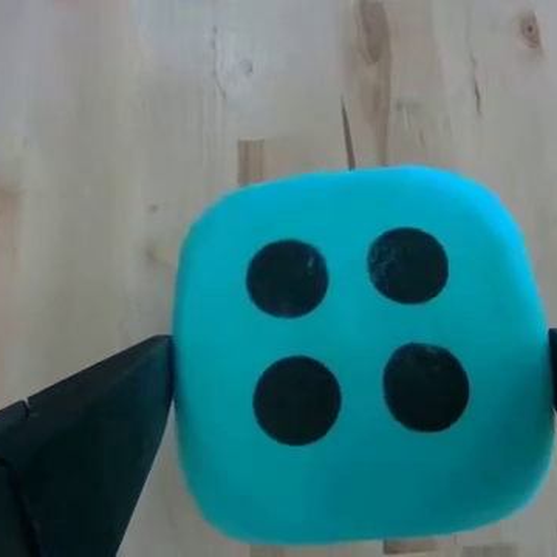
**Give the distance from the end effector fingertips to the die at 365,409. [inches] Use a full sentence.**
Distance from the claw tips to the die at 365,409 is estimated at 0.5 inches.

